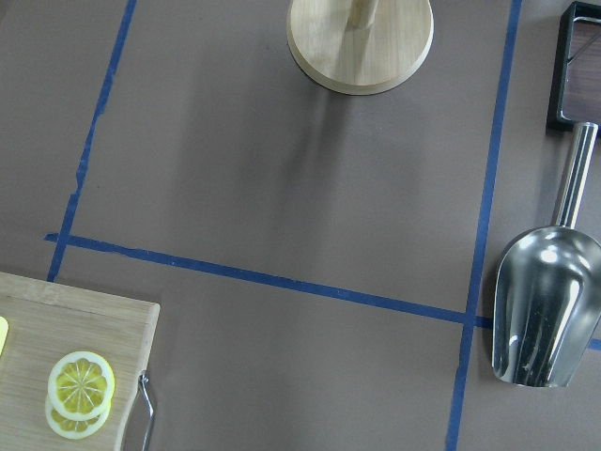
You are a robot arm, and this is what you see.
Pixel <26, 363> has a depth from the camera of 39.5 cm.
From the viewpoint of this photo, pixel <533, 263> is 38.3 cm away.
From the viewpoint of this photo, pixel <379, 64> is 44.0 cm away.
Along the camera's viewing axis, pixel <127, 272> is 42.3 cm out.
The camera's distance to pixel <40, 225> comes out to 43.1 cm.
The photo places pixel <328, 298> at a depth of 41.7 cm.
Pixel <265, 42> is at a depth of 45.8 cm.
